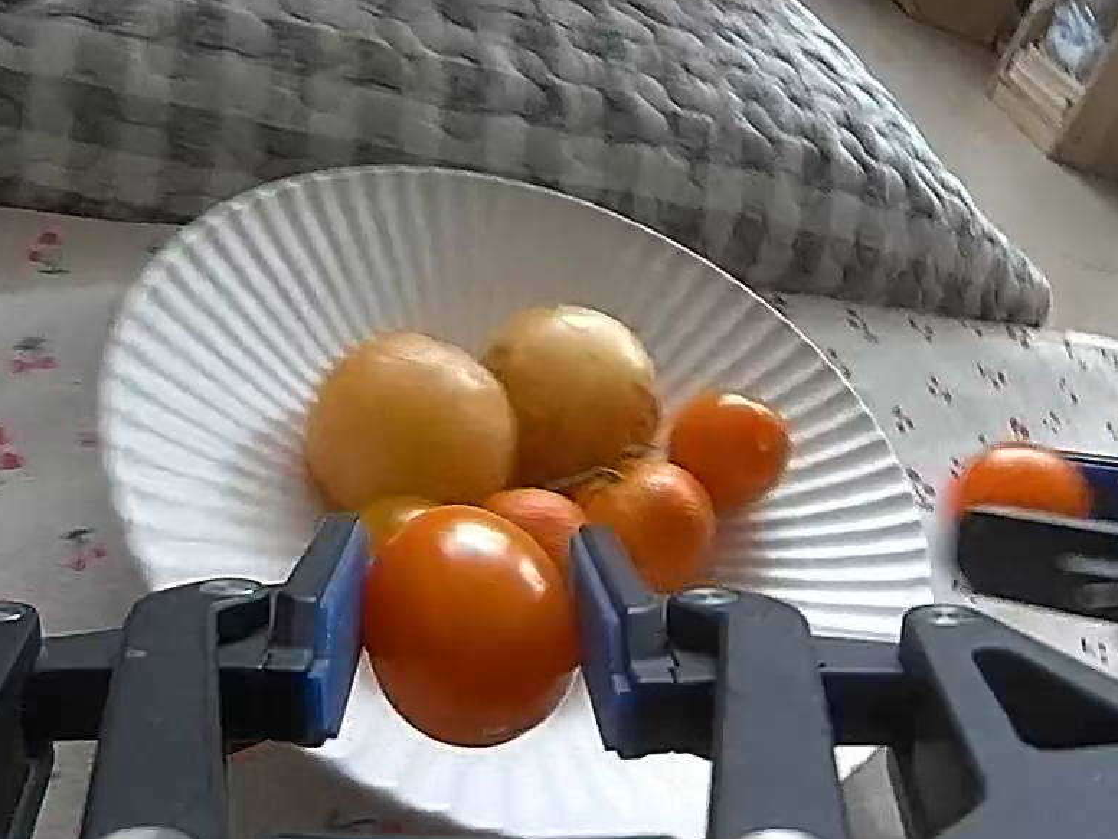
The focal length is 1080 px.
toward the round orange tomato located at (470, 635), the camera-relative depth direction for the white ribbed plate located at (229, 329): closer
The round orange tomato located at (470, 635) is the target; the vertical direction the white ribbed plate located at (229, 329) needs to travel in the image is down.
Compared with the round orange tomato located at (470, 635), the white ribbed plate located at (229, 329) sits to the left in the photo.
